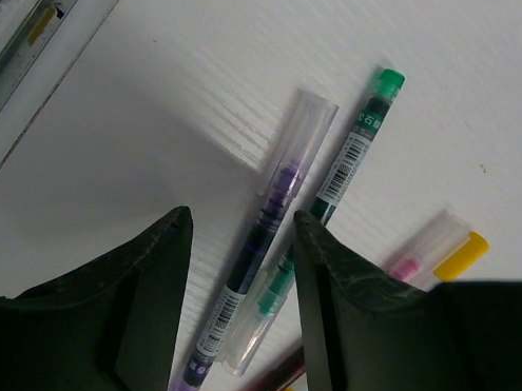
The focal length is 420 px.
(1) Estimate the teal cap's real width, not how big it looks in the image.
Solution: It's about 1.1 centimetres across.
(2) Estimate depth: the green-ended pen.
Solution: Somewhere near 17.6 centimetres.
